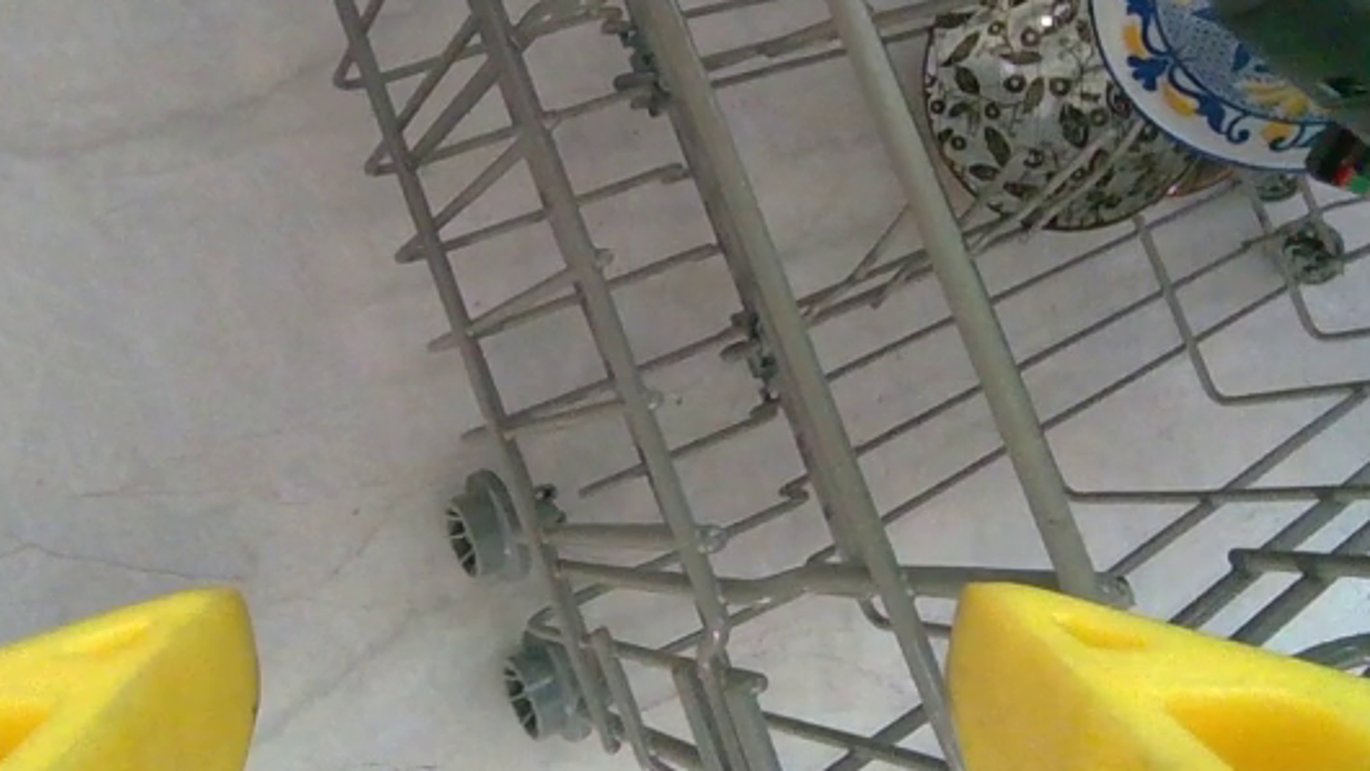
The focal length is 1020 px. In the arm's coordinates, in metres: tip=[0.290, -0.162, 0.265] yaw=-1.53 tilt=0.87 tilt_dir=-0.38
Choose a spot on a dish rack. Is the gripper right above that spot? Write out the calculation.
Dish rack: at (800, 394)
Going straight down, the gripper lands at: (248, 609)
Error right in the picture: about 0.055 m
Error up in the picture: about 0.034 m
Picture right, in the arm's axes = (cos(yaw), sin(yaw)) = (cos(-1.53), sin(-1.53)) = (0.041, -0.999)
Picture up, in the arm's axes = (-sin(yaw), cos(yaw)) = (0.999, 0.041)
Move = error right * picture right + error up * picture up = 0.055 * (0.041, -0.999) + 0.034 * (0.999, 0.041) = (0.036, -0.054) m
Goal = tip + move = (0.290, -0.162) + (0.036, -0.054) = (0.326, -0.216) m
Distance to move = sqrt(0.036^2 + (-0.054)^2) = 0.065 m
Lined up (within 0.02 m)? 0.065 >= 0.02, so no
